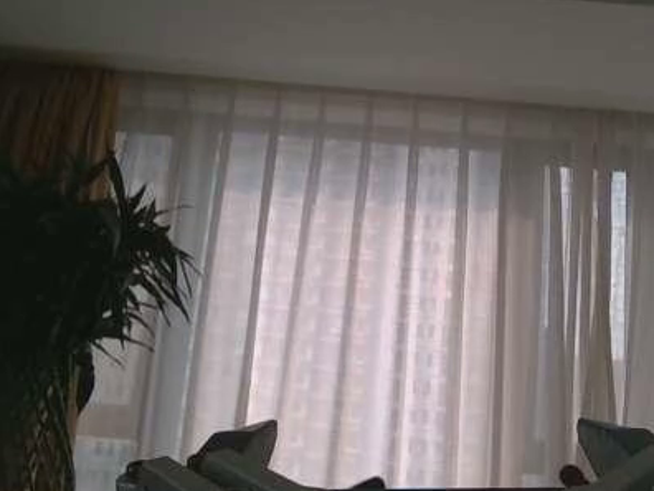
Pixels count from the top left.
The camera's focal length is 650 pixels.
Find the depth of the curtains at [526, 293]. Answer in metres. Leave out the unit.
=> 2.45
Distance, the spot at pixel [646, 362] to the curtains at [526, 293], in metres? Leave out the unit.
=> 0.53
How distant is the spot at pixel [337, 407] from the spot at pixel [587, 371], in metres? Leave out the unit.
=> 0.95
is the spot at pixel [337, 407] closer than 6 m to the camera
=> yes
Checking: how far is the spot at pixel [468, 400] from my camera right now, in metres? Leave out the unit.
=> 2.37
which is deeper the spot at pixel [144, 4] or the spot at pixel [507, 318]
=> spot at pixel [507, 318]
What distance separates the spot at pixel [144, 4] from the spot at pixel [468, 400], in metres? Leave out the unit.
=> 1.72
